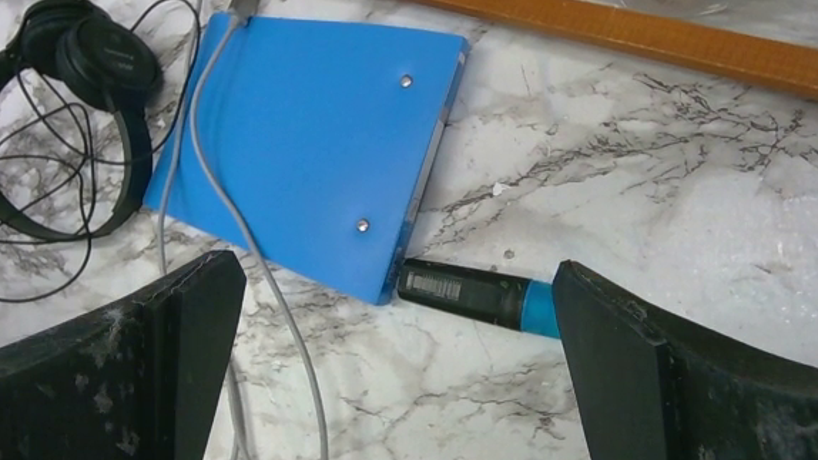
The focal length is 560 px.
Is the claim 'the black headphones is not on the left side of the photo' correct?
no
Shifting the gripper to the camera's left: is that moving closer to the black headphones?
yes
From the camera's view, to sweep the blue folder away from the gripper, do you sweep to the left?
yes
